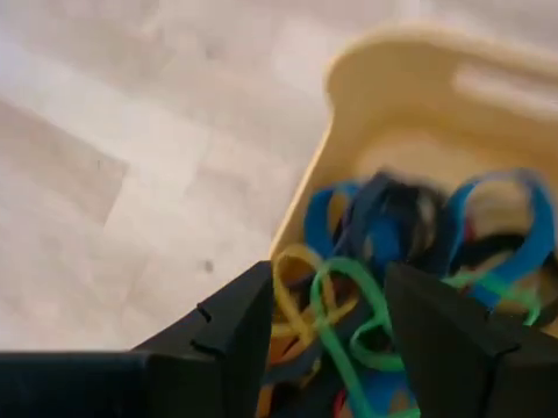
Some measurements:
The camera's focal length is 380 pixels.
In this image, is the half-hidden yellow bin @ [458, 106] less than 7.8 inches from the tips of the fingers? Reply YES or NO.
YES
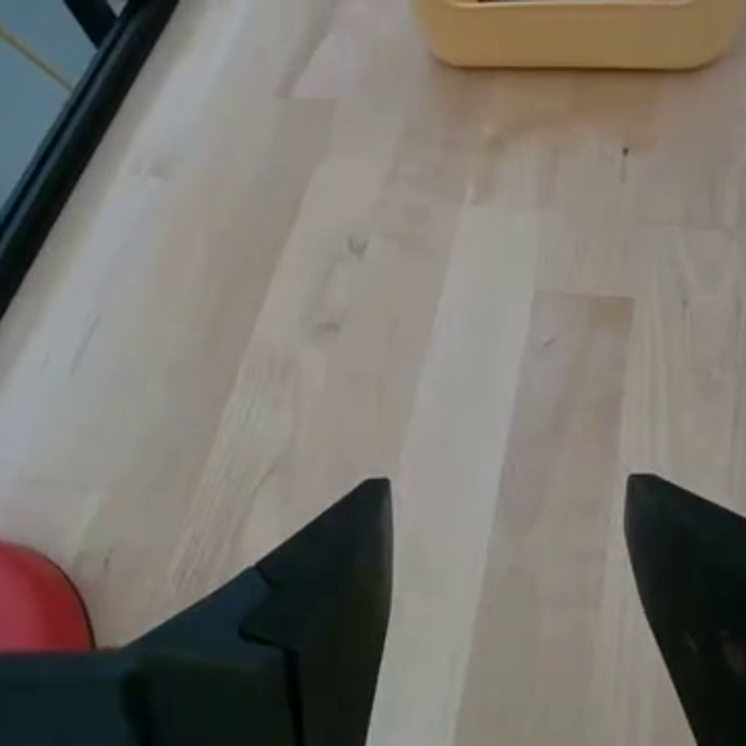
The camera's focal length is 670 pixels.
In this image, is the half-hidden yellow bin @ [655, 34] less than 5 inches from the tips of the fingers? Reply YES or NO.
NO
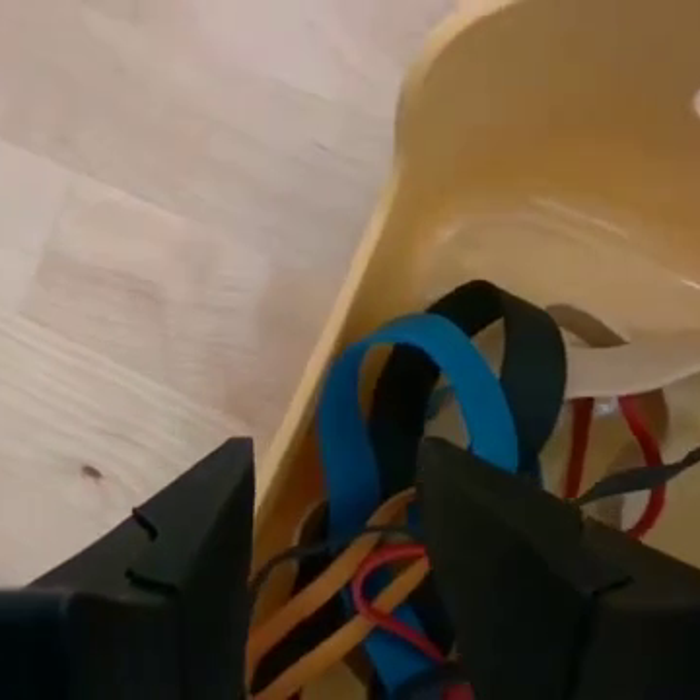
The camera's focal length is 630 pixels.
In this image, is the half-hidden yellow bin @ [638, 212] less than 6.6 inches from the tips of the fingers? Reply YES or NO.
YES
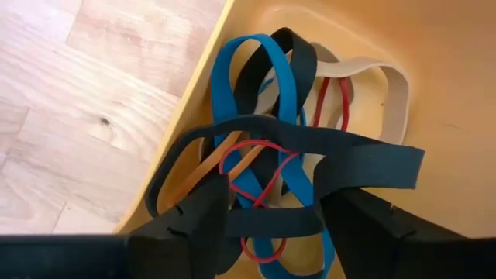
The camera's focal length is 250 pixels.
In this image, is the half-hidden yellow bin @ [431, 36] less than 3 inches from the tips of the fingers? Reply YES or NO.
NO
